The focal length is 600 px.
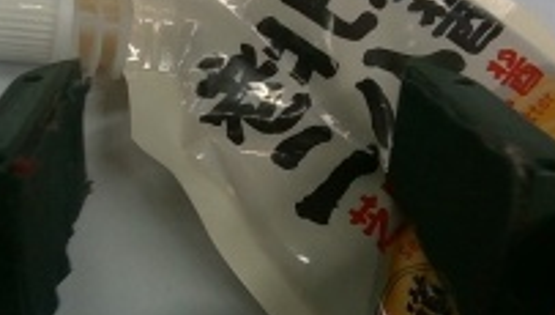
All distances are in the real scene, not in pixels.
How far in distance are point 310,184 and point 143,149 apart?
2.9 cm

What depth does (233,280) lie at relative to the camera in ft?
0.345

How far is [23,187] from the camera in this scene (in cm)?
6.2

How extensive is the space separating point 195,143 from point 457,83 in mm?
43

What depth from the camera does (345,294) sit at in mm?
98

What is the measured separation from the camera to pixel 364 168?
0.102 meters

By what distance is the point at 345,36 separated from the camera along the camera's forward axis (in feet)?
0.368

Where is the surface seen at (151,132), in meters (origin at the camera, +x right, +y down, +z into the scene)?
(-0.022, -0.004, 0.103)

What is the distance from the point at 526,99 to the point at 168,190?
0.215ft

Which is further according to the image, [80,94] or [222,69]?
[222,69]

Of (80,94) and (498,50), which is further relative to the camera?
(498,50)

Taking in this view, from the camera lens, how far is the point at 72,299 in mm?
96

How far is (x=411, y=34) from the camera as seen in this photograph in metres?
0.114

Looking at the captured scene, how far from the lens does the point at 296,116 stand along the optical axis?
10.5 centimetres

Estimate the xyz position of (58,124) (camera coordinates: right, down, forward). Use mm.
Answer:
(-29, -4, 75)

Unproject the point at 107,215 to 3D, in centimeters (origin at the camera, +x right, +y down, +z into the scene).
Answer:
(-3.0, 1.0, 10.3)

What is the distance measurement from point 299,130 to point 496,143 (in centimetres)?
3.8

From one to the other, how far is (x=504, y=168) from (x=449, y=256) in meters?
0.016

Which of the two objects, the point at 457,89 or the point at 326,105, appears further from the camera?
the point at 326,105

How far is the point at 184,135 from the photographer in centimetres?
10.3

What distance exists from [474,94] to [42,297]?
0.062 m
